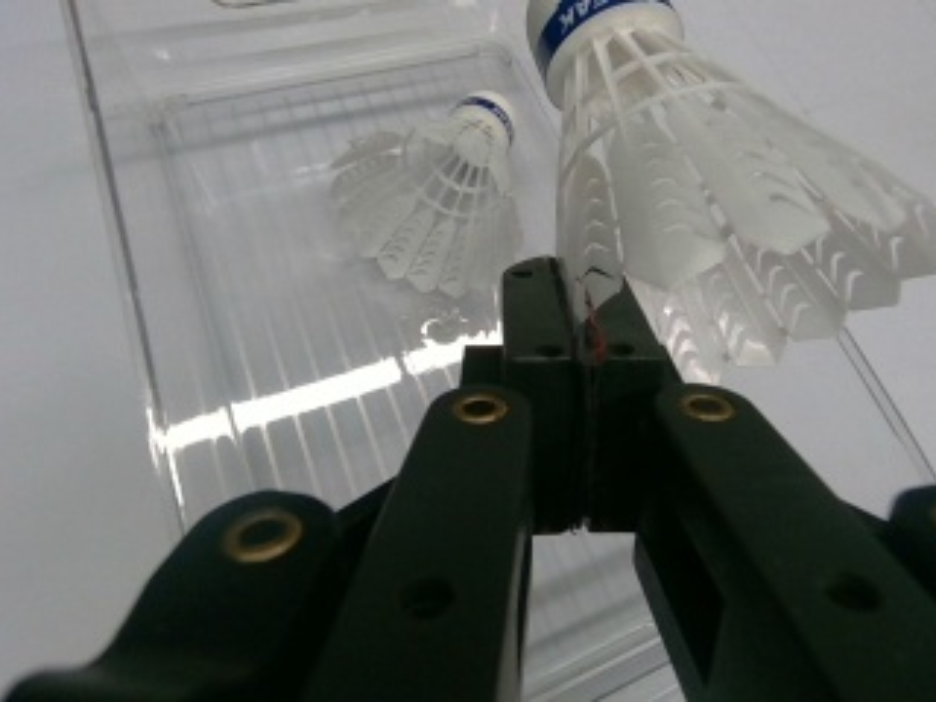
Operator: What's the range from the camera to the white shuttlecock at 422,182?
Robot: Its depth is about 23.5 centimetres.
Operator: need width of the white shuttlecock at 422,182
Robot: Around 6.3 centimetres across.
